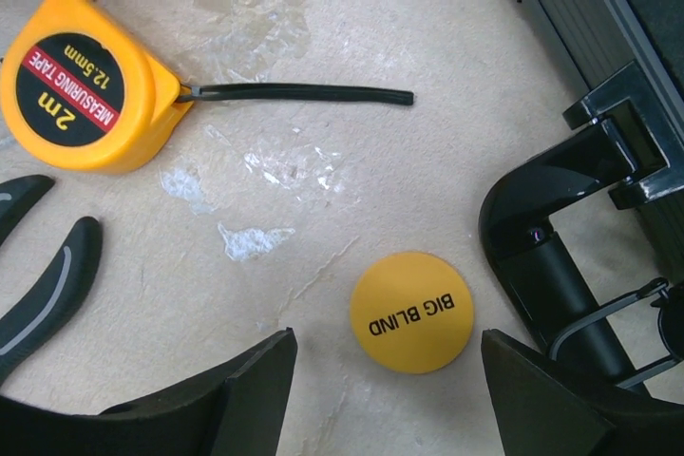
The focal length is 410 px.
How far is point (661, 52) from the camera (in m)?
0.10
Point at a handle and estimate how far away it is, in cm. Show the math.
Position in the image: (50, 303)
Edge pixels: (28, 293), (63, 323)
Apparent size = √((63 − 28)² + (323 − 293)²) = 46 px
Real size ≈ 1.7 cm
Depth = focal length × real size ÷ apparent size = 410 × 1.7 ÷ 46 = 15.2 cm
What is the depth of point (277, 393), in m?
0.12
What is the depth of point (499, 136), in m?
0.16
